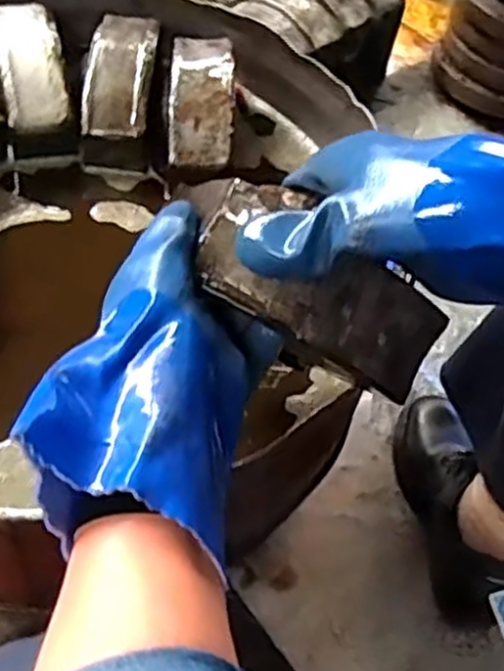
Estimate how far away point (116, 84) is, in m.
0.71
